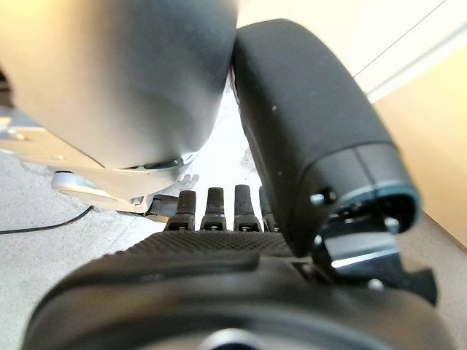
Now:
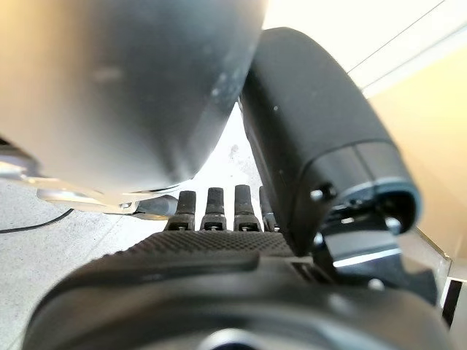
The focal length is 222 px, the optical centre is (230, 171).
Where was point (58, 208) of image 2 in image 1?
[75, 208]
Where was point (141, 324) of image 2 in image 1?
on the gripper
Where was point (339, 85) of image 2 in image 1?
on the gripper
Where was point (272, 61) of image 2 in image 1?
moved
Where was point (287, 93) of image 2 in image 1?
on the gripper
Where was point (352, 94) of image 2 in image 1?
on the gripper
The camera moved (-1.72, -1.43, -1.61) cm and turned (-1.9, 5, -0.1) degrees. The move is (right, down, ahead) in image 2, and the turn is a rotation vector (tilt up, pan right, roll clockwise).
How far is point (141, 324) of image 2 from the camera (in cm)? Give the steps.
Match in image 1: it moves with the camera, so can't triangulate
Estimated depth ≈ 4.2 cm
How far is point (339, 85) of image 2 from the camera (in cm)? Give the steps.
Match in image 1: it moves with the camera, so can't triangulate
Estimated depth ≈ 5.6 cm
